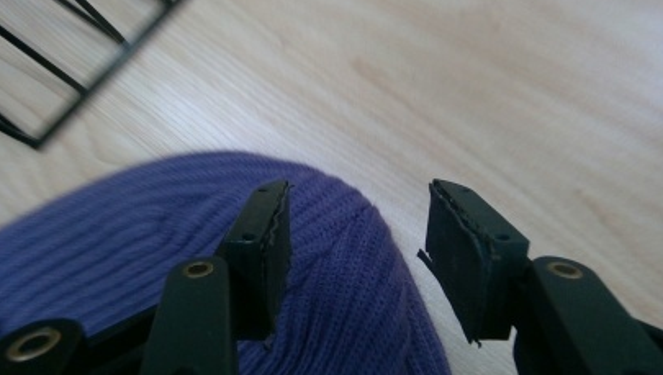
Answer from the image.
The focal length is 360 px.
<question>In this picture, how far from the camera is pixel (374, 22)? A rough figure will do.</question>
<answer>18 cm</answer>
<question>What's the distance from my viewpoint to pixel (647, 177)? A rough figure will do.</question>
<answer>16 cm</answer>
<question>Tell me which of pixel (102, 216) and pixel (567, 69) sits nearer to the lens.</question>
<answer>pixel (102, 216)</answer>
